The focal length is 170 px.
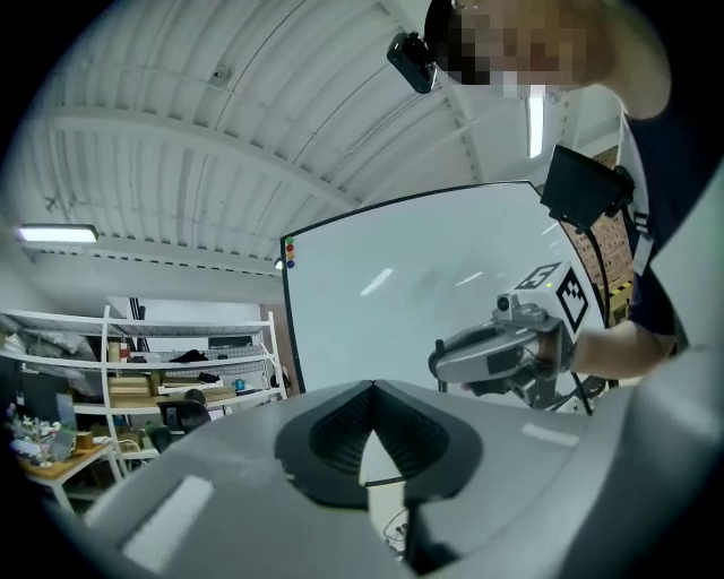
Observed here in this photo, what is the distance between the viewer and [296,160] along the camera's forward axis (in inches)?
48.29

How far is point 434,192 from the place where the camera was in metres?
0.571

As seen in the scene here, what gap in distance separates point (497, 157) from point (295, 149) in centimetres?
224.8

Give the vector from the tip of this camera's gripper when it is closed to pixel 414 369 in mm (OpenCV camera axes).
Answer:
(126, 153, 315)

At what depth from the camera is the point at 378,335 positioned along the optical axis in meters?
0.464

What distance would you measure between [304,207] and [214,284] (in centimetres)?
183.2

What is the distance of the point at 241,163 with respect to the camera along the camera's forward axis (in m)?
0.930

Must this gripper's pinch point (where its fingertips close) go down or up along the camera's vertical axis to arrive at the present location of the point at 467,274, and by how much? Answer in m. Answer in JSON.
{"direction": "up", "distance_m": 0.109}

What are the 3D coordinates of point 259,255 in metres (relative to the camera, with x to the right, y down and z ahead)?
(-1.529, -0.550, 2.235)

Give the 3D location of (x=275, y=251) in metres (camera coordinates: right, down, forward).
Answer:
(-1.287, -0.594, 2.272)

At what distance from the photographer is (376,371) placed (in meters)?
0.438

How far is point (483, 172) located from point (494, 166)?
34.2cm

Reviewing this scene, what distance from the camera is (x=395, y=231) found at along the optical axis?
544mm

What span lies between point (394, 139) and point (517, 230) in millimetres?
1449

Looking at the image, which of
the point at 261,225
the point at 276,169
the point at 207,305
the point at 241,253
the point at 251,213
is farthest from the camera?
the point at 207,305

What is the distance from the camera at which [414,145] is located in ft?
4.373

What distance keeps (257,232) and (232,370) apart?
98.34 inches

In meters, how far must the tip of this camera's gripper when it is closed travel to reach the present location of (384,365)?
0.363

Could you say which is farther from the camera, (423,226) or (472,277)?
(423,226)

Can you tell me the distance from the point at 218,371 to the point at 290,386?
9.771ft

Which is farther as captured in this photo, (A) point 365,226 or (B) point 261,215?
(B) point 261,215

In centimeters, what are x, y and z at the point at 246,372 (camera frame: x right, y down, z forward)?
(-222.1, 150.7, 265.6)

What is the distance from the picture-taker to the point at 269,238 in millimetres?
1995

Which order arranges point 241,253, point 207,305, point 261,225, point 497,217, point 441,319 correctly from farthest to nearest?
point 207,305 > point 241,253 > point 261,225 > point 497,217 > point 441,319

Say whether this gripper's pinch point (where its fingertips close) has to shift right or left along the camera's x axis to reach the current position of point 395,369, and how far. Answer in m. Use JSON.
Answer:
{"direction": "right", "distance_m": 0.075}

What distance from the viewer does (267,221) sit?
5.693ft
